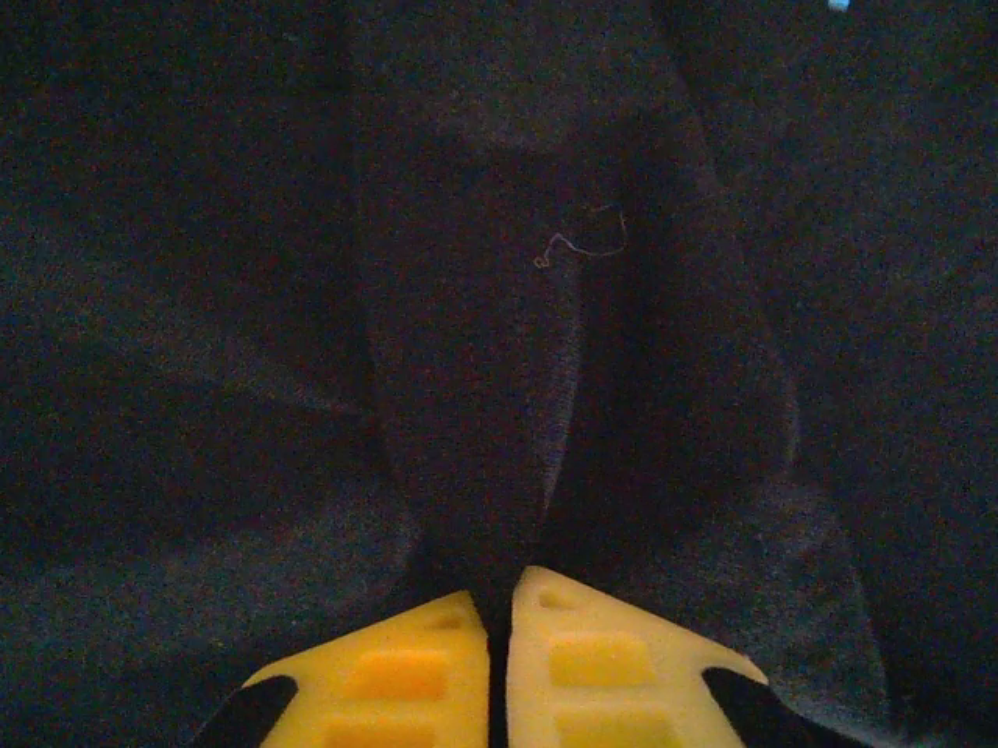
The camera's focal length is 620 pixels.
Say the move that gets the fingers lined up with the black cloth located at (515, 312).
Right by 2 millimetres, then up by 39 millimetres
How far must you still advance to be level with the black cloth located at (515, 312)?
21 millimetres
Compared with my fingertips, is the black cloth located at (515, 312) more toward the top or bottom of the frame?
Top
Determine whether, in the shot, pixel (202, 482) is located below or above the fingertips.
Above
